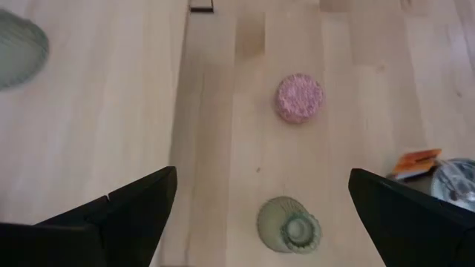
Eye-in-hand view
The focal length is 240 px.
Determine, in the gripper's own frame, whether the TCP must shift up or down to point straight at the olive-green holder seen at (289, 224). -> Down.
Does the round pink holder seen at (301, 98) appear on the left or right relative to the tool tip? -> Right.
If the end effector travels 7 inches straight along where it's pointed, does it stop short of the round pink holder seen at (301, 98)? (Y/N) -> Y
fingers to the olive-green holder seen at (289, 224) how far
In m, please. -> About 0.15 meters.
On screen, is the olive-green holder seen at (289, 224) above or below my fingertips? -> Below.
